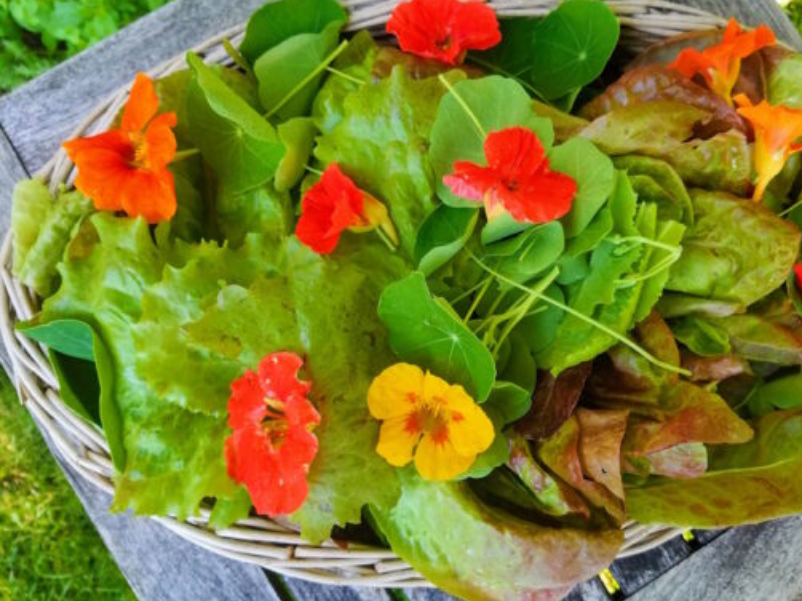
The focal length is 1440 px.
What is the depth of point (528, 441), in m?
0.612
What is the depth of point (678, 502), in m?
0.607
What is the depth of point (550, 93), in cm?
64.9
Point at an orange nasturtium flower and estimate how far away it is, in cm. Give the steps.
Position in the image: (130, 159)
Edge pixels: (120, 210), (146, 75)
Size in pixels = √((146 - 120)² + (210 - 75)²) = 137 px
Physical size ≈ 5.6 cm
Distance = focal length × physical size / size in pixels = 1440 × 5.6 / 137 = 58.9 cm
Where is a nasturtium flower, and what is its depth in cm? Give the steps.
Position in the image: (272, 433)
Edge pixels: (272, 354), (272, 515)
Size in pixels = 515 - 354 = 161 px
Physical size ≈ 6.1 cm
Distance = focal length × physical size / size in pixels = 1440 × 6.1 / 161 = 54.6 cm
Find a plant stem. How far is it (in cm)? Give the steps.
Position in the image: (588, 322)
Edge pixels: (470, 256), (689, 374)
Size in pixels = √((689 - 470)² + (374 - 256)²) = 249 px
Physical size ≈ 9.8 cm
Distance = focal length × physical size / size in pixels = 1440 × 9.8 / 249 = 56.7 cm
